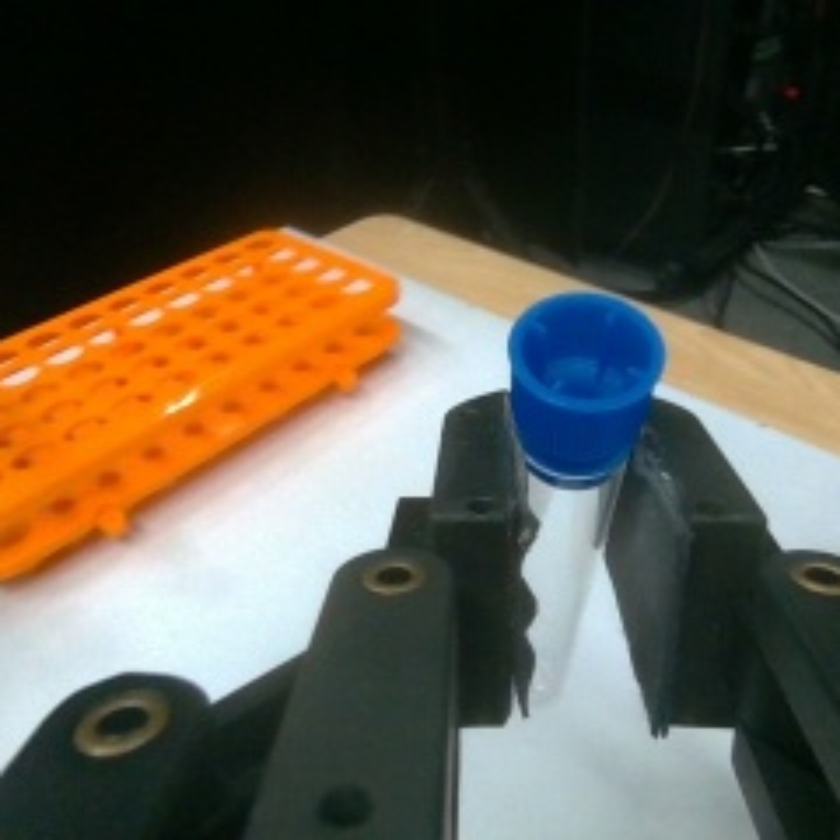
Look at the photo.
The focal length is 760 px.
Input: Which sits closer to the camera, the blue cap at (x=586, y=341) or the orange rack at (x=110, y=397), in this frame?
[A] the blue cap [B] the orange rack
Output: A
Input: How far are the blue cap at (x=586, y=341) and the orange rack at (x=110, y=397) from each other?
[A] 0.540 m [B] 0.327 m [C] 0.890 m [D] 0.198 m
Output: B
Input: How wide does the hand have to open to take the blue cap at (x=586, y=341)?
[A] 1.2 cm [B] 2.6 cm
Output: A
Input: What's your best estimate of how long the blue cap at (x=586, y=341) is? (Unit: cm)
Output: 1.8 cm.
